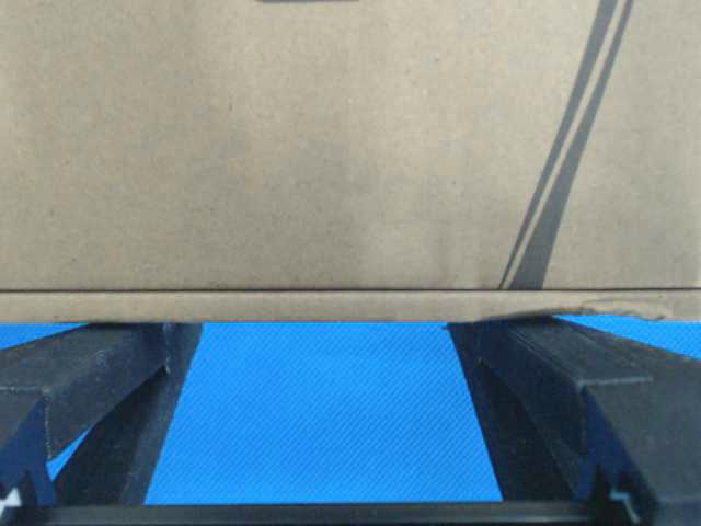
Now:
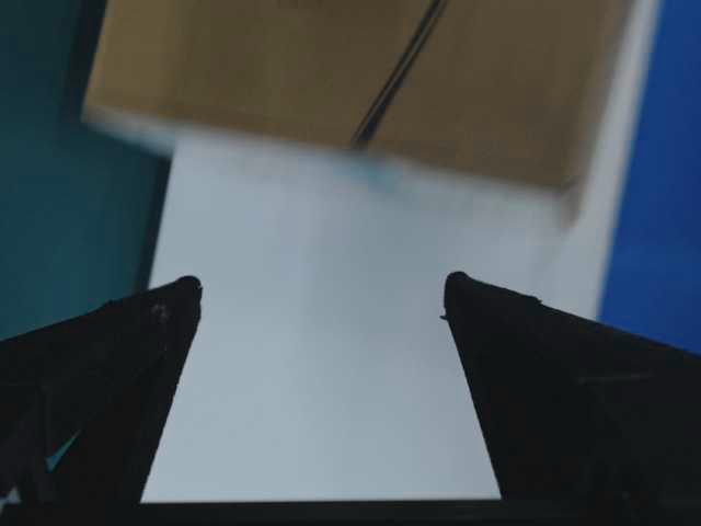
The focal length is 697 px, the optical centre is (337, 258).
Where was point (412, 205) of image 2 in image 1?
out of view
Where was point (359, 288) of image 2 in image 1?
out of view
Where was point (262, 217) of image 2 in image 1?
out of view
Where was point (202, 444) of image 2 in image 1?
out of view
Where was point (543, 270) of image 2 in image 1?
out of view
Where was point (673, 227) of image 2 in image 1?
out of view
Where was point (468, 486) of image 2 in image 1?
out of view
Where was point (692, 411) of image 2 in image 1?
on the gripper
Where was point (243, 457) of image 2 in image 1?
out of view
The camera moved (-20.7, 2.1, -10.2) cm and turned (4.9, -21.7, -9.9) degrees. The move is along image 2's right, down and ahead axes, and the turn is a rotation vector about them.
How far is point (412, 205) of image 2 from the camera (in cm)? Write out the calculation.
Same point in image 1: out of view, so can't triangulate
Estimated depth ≈ 35.2 cm
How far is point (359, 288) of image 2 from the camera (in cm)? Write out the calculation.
Same point in image 1: out of view, so can't triangulate
Estimated depth ≈ 36.1 cm
